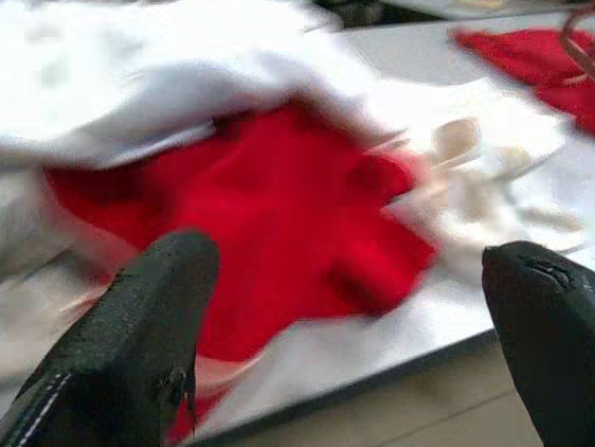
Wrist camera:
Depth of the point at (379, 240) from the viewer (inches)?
9.9 inches
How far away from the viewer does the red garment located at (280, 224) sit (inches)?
8.1 inches
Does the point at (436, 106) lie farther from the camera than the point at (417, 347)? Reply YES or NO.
YES
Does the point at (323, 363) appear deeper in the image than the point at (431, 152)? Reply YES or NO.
NO
